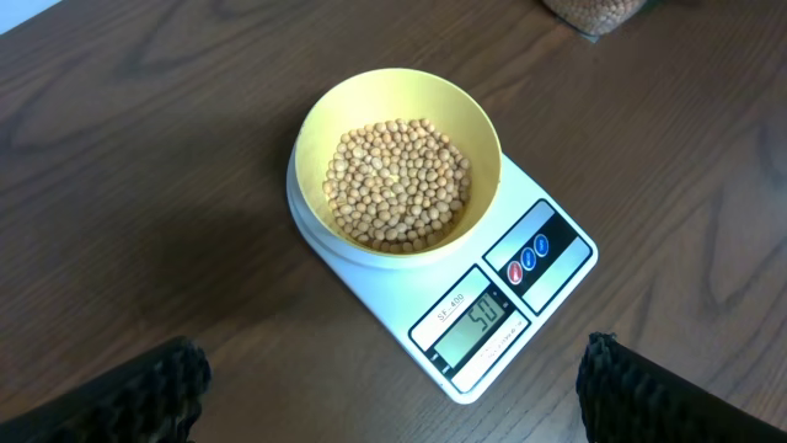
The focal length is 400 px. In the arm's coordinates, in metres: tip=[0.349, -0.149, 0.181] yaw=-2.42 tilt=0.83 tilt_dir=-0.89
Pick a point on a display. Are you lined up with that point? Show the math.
Display: pixel (480, 320)
Spot straight below the gripper: (382, 374)
Error right in the image ≈ 0.066 m
Error up in the image ≈ 0.034 m
Image right, in the arm's axes = (cos(yaw), sin(yaw)) = (cos(-2.42), sin(-2.42)) = (-0.751, -0.661)
Image up, in the arm's axes = (-sin(yaw), cos(yaw)) = (0.661, -0.751)
Move = error right × image right + error up × image up = 0.066 × (-0.751, -0.661) + 0.034 × (0.661, -0.751) = (-0.027, -0.069) m
Goal = tip + move = (0.349, -0.149) + (-0.027, -0.069) = (0.322, -0.218) m
Distance to move = √((-0.027)² + (-0.069)²) = 0.074 m
Lined up (within 0.02 m)? 0.074 ≥ 0.02, so no
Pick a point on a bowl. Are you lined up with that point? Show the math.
Bowl: pixel (386, 94)
Spot straight below the gripper: (382, 374)
Error right in the image ≈ -0.001 m
Error up in the image ≈ 0.175 m
Image right, in the arm's axes = (cos(yaw), sin(yaw)) = (cos(-2.42), sin(-2.42)) = (-0.751, -0.661)
Image up, in the arm's axes = (-sin(yaw), cos(yaw)) = (0.661, -0.751)
Move = error right × image right + error up × image up = -0.001 × (-0.751, -0.661) + 0.175 × (0.661, -0.751) = (0.116, -0.131) m
Goal = tip + move = (0.349, -0.149) + (0.116, -0.131) = (0.465, -0.280) m
Distance to move = √(0.116² + (-0.131)²) = 0.175 m
Lined up (within 0.02 m)? 0.175 ≥ 0.02, so no
